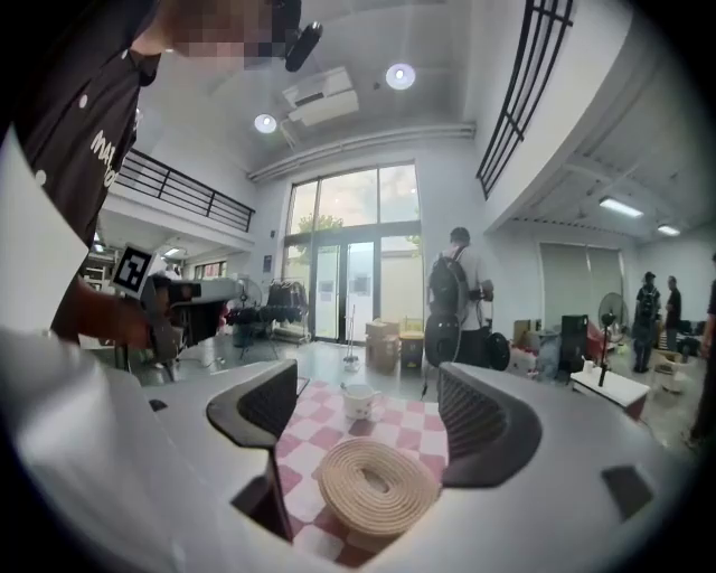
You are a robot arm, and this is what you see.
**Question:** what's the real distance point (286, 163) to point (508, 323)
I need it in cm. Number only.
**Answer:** 638.8

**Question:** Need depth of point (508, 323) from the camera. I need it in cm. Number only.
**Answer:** 243.4

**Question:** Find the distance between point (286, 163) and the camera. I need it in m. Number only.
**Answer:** 3.879

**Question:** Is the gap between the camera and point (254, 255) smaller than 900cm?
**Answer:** Yes.

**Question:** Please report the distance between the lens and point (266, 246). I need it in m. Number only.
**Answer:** 4.159

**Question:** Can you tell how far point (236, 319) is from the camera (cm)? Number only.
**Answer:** 217.1

